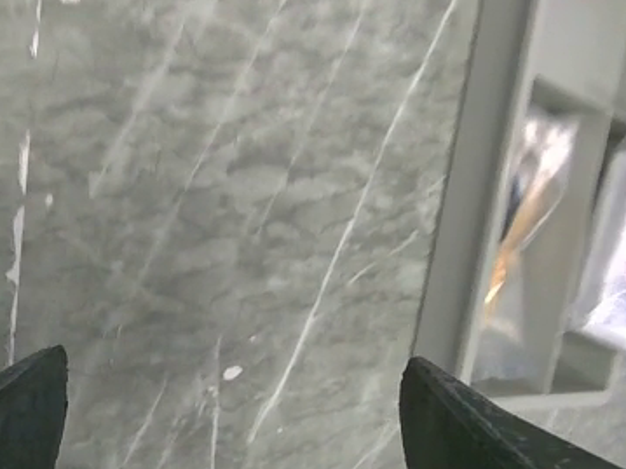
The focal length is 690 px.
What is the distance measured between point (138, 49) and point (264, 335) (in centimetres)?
11.5

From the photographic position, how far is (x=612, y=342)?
0.352 metres

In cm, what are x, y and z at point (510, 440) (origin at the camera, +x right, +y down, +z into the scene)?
(2.8, 2.9, 9.6)

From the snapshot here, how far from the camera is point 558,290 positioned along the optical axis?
0.340 m

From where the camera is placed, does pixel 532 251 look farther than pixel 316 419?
Yes

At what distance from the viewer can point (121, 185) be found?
0.717 feet

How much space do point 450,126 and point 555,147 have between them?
0.055 meters

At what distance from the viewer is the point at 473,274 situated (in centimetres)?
32.6

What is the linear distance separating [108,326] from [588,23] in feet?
0.976

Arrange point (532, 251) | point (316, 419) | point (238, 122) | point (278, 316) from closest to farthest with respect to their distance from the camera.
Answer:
point (238, 122) < point (278, 316) < point (316, 419) < point (532, 251)

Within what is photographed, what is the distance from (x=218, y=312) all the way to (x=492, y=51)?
17.7cm

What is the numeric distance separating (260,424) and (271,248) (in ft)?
0.236

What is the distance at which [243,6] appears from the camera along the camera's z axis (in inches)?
9.45

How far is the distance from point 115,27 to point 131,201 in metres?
0.054

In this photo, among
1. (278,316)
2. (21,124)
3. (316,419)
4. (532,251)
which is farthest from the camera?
(532,251)

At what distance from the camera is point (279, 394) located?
27.5cm

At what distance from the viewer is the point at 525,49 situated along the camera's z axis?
0.306 metres

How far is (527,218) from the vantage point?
0.341m

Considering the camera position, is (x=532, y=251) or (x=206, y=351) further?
(x=532, y=251)

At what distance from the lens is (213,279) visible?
0.809ft

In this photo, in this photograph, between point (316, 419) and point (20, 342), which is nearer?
point (20, 342)

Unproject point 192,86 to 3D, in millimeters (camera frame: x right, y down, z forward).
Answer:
(-41, -50, 231)

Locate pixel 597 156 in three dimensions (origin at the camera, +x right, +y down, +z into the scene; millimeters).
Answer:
(132, -36, 331)
